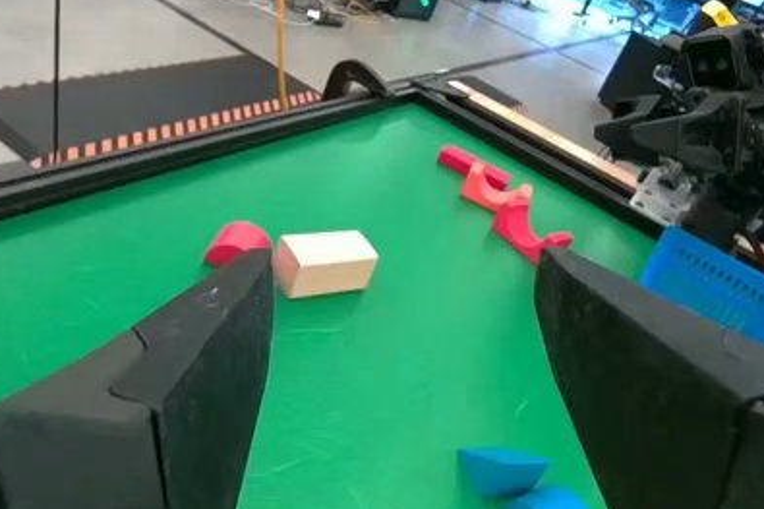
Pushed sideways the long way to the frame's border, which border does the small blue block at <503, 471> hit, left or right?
left
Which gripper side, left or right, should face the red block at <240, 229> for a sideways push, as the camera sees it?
left
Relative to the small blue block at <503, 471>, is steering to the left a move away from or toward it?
away from
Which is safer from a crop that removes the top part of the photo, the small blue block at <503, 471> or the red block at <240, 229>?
the small blue block
